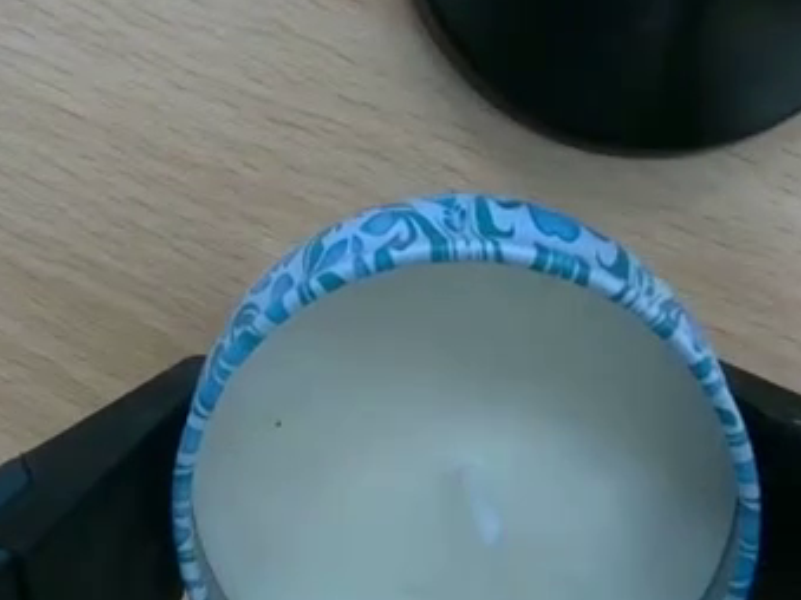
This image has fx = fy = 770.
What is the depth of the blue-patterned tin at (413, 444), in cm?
8.1
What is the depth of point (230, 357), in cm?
7.8
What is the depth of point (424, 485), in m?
0.086
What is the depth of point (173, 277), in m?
0.111
